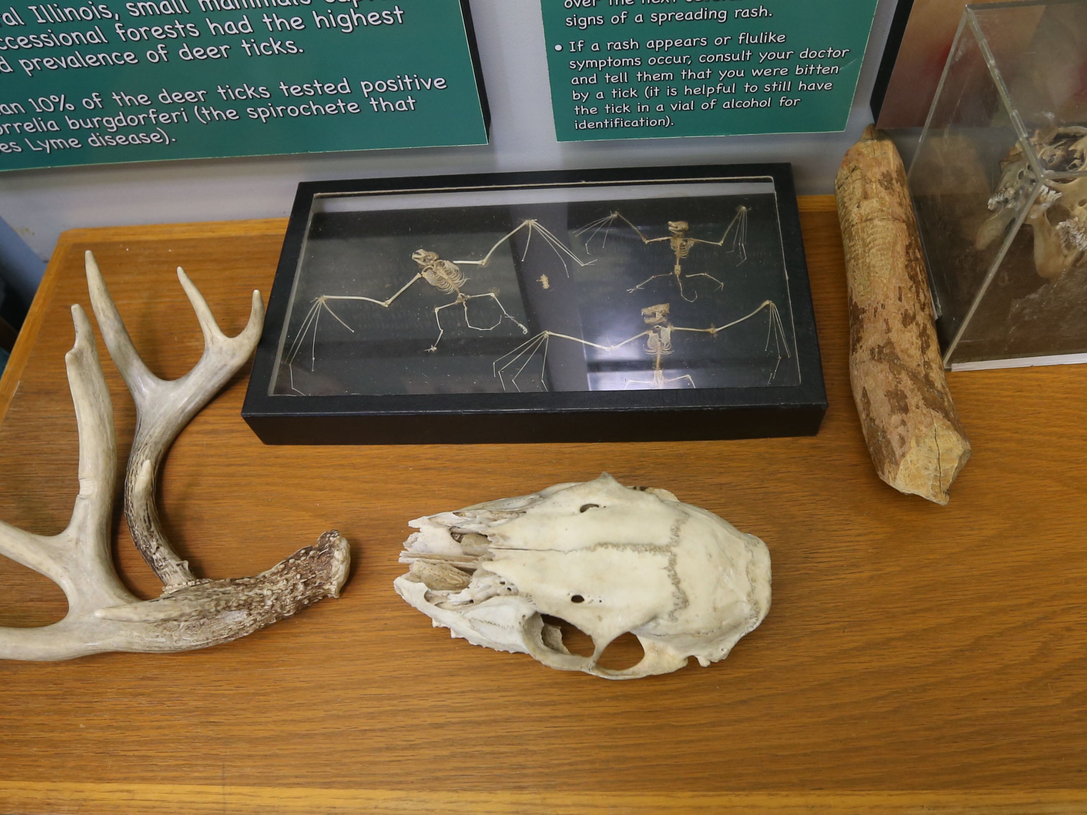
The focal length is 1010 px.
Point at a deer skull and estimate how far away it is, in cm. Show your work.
Position in the image: (591, 576)
Opposite edges: (401, 562), (769, 584)
Apparent size = √((769 - 401)² + (584 - 562)²) = 369 px
Real size ≈ 22.1 cm
Depth = focal length × real size / apparent size = 1010 × 22.1 / 369 = 60.5 cm
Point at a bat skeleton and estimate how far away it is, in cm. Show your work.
Position in the image: (436, 279)
Opposite edges: (292, 341), (570, 248)
Apparent size = √((570 - 292)² + (341 - 248)²) = 293 px
Real size ≈ 22.2 cm
Depth = focal length × real size / apparent size = 1010 × 22.2 / 293 = 76.5 cm
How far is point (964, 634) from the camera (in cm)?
62.5
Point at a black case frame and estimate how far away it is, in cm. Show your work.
Position in the image: (544, 406)
Opposite edges: (255, 364), (816, 339)
Apparent size = √((816 - 255)² + (364 - 339)²) = 562 px
Real size ≈ 38.8 cm
Depth = focal length × real size / apparent size = 1010 × 38.8 / 562 = 69.7 cm
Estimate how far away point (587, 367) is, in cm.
70.2
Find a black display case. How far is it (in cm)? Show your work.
Position in the image: (540, 309)
Opposite edges: (268, 321), (808, 300)
Apparent size = √((808 - 268)² + (321 - 300)²) = 540 px
Real size ≈ 39.6 cm
Depth = focal length × real size / apparent size = 1010 × 39.6 / 540 = 74.1 cm
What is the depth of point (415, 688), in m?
0.64
